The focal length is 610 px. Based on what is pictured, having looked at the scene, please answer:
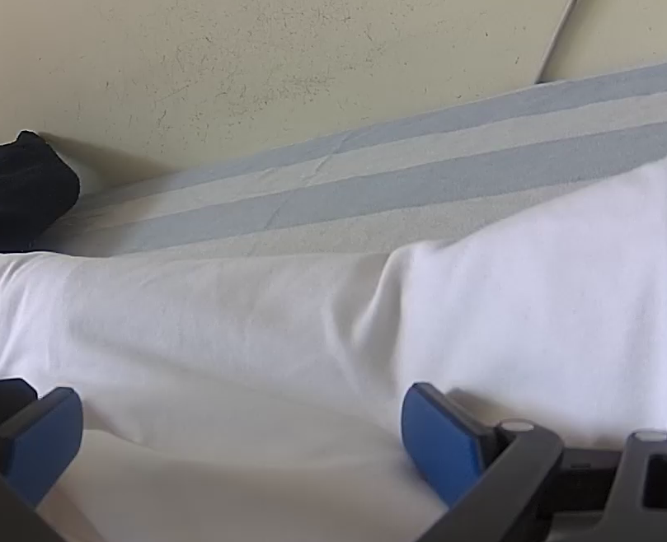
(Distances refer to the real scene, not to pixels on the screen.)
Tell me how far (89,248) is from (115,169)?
14.6 centimetres

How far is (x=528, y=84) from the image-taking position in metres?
0.431

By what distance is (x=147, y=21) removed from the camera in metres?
0.487

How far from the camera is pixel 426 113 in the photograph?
1.471ft

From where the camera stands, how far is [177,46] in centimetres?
49.5

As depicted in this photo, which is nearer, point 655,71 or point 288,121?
point 655,71

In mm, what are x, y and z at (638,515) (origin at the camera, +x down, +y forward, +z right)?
(31, 68, 40)

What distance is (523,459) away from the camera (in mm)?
88

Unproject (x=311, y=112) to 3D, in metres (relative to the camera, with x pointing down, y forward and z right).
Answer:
(-0.130, 0.497, -0.017)

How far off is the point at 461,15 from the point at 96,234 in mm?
346

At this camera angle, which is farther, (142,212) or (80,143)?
(80,143)

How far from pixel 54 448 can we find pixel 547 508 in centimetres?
9.0

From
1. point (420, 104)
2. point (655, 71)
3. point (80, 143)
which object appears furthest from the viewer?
point (80, 143)

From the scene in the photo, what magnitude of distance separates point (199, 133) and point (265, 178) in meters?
0.117

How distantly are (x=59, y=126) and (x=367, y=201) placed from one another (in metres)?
0.388

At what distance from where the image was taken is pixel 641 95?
34.3 centimetres

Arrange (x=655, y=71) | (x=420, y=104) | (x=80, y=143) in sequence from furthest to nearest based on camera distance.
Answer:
(x=80, y=143)
(x=420, y=104)
(x=655, y=71)

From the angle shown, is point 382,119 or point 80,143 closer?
point 382,119

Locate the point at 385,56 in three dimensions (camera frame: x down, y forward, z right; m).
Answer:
(-0.163, 0.453, 0.043)

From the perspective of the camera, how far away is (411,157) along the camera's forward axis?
39.3cm

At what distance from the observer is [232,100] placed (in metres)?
0.511

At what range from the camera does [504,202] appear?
30.7 centimetres

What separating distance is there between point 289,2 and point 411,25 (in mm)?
96
